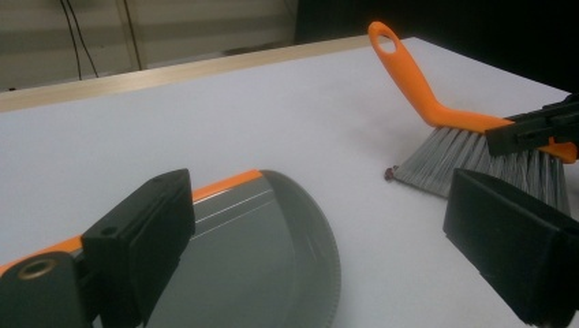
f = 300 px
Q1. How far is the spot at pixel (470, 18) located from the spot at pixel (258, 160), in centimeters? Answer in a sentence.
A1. It's about 95.6 centimeters.

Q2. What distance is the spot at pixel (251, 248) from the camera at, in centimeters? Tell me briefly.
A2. 20.1 centimeters from the camera.

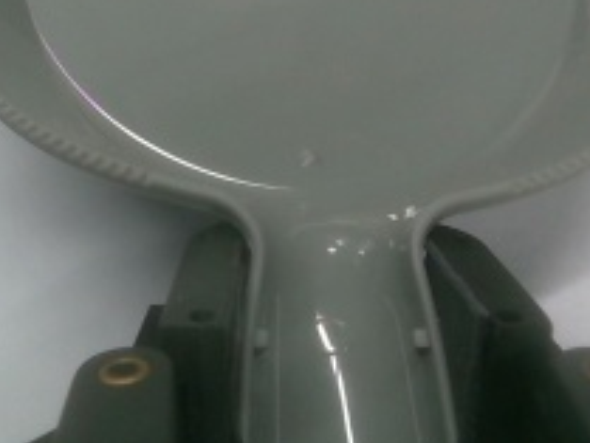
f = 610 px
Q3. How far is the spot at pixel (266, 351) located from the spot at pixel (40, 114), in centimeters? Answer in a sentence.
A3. It's about 7.7 centimeters.

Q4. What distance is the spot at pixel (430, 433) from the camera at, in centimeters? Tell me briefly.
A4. 8.2 centimeters from the camera.

